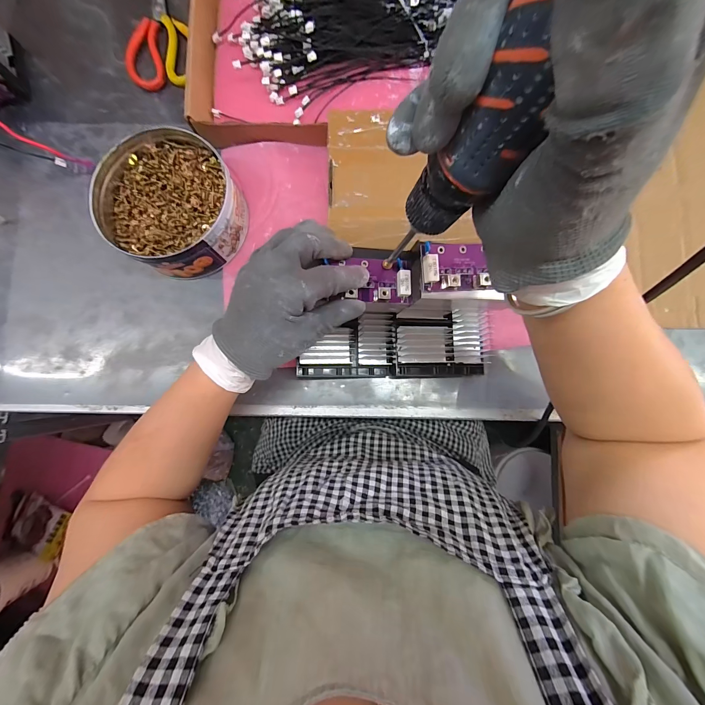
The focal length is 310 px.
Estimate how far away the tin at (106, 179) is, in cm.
35.4
